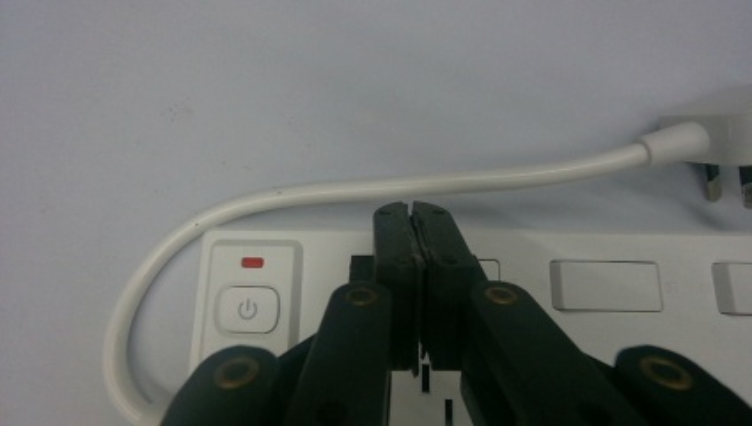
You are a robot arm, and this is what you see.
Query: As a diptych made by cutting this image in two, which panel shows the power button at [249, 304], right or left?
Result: Left
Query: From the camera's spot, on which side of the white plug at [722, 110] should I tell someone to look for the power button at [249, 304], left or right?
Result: Left
